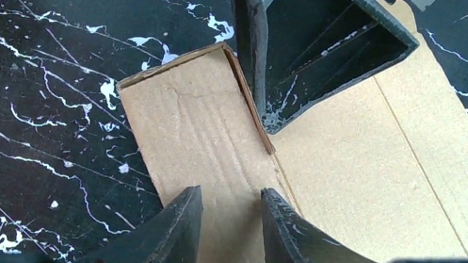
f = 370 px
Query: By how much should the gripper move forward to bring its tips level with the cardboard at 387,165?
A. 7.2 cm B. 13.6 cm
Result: A
